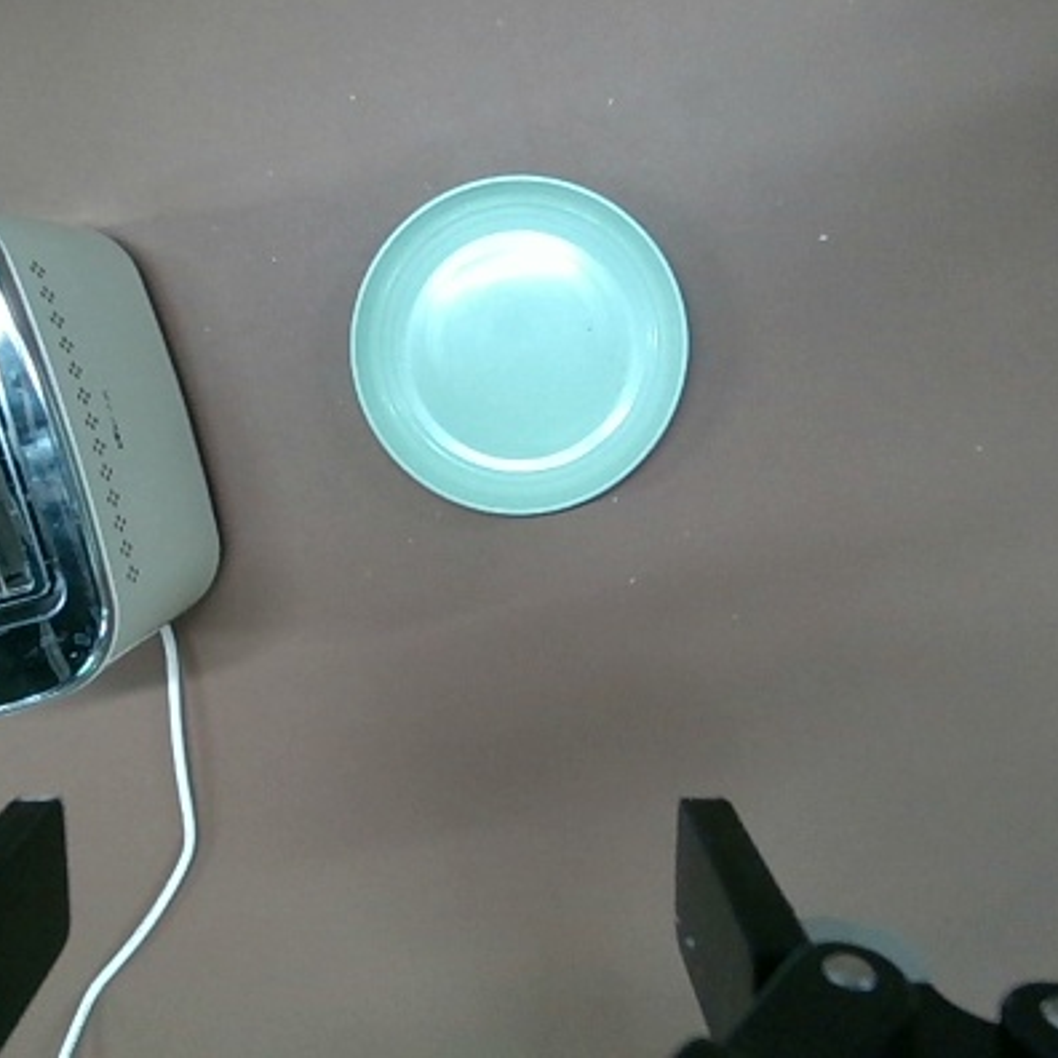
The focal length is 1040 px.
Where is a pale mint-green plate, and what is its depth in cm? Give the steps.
Position in the image: (519, 335)
Opposite edges: (400, 227), (636, 463)
Size in the image = √((636 − 400)² + (463 − 227)²) = 334 px
Actual size ≈ 19.7 cm
Distance from the camera = focal length × actual size / size in the image = 1040 × 19.7 / 334 = 61.3 cm
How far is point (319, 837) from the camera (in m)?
0.680
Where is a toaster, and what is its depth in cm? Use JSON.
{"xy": [1, 337], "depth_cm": 47.9}
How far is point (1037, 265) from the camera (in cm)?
59.5
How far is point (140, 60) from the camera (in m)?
0.641
